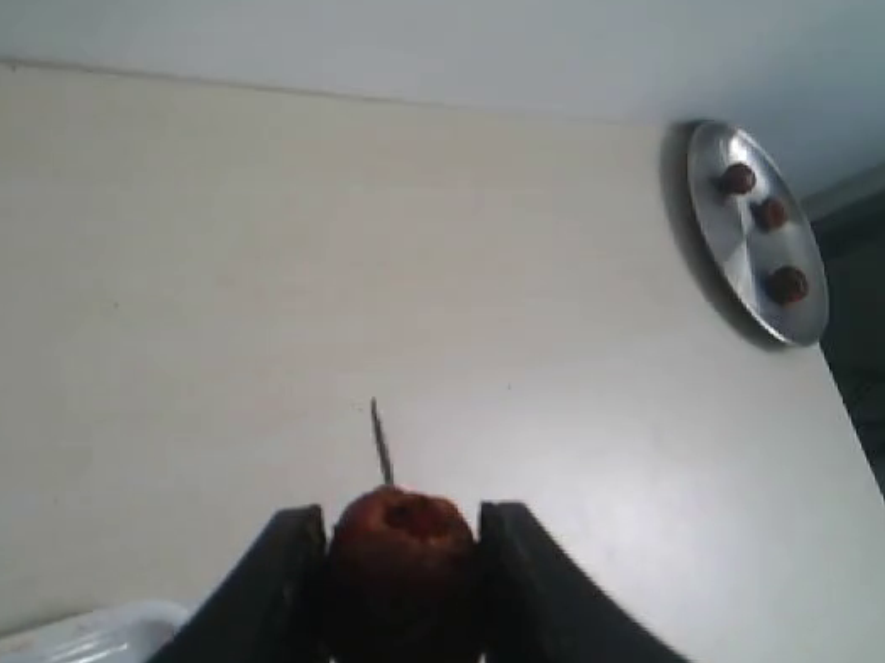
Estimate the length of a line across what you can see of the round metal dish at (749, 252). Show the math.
Physical size ≈ 20.6 cm
Opposite edges: (702, 123), (812, 343)
Apparent size = √((812 − 702)² + (343 − 123)²) = 246 px
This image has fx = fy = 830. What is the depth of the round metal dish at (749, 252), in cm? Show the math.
Depth = focal length × physical size / apparent size = 830 × 20.6 / 246 = 69.5 cm
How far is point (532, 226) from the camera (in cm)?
52.1
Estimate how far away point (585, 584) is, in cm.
9.1
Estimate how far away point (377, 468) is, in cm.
37.9
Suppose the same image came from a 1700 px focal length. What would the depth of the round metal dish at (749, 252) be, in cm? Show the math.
Depth = focal length × physical size / apparent size = 1700 × 20.6 / 246 = 142.4 cm
